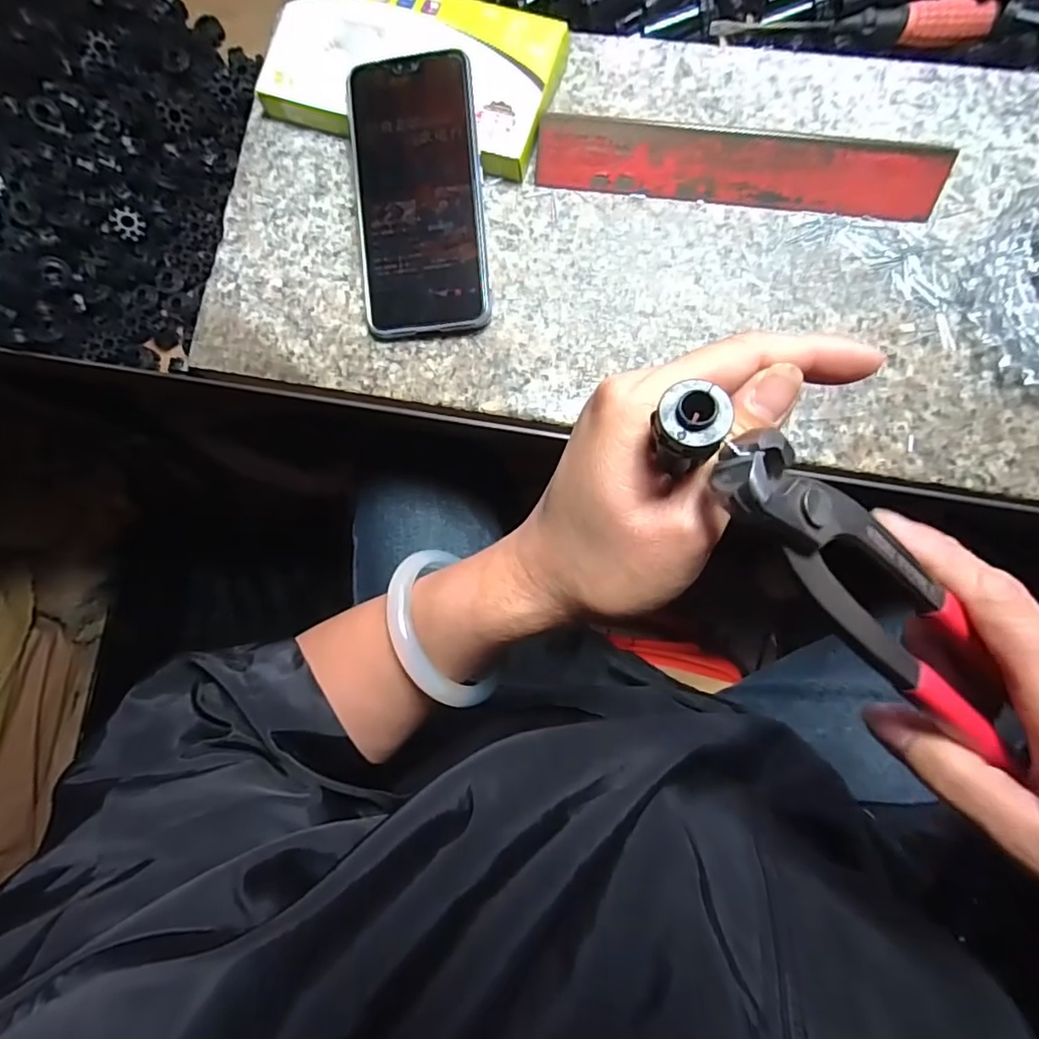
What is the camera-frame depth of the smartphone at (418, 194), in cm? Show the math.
Edge pixels: (407, 56), (432, 335)
Actual size parallel to the image plane ≈ 16.6 cm
Apparent size = sqrt((432 - 407)^2 + (335 - 56)^2) = 280 px
Focal length ≈ 550 px
Distance = focal length * actual size / apparent size = 550 * 16.6 / 280 = 32.6 cm
